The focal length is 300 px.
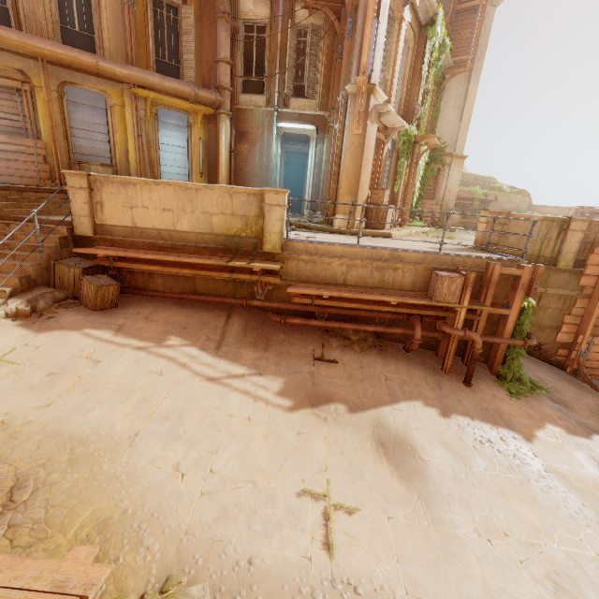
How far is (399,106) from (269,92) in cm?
598

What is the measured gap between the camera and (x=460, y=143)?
1917cm

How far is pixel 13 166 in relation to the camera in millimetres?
10000

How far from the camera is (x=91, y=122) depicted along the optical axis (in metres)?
11.1

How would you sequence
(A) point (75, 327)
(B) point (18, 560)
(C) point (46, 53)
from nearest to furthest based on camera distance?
1. (B) point (18, 560)
2. (A) point (75, 327)
3. (C) point (46, 53)

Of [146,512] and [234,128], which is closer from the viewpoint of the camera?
[146,512]

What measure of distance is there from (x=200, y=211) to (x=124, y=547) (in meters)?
6.39

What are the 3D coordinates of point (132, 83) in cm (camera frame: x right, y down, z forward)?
(-595, -769, 1067)

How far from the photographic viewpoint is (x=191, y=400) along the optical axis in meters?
5.16

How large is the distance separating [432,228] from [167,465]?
692 inches

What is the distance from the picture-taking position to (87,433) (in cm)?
412

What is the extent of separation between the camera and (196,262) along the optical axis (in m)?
6.88

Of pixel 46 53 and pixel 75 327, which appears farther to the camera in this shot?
pixel 46 53

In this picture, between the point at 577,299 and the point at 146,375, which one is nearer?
the point at 146,375

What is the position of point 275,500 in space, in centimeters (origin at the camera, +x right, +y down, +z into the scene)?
(-31, 263, 392)

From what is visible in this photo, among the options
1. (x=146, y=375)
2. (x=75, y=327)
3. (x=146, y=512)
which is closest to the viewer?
(x=146, y=512)

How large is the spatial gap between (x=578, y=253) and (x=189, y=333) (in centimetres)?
1138

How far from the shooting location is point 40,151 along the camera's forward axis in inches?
405

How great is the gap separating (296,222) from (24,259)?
8.12 m

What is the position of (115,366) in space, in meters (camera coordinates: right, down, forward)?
(-3.29, 1.20, 5.36)

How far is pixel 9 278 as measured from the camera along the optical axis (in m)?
6.23

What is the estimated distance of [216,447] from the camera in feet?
14.6

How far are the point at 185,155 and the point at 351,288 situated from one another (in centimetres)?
1058
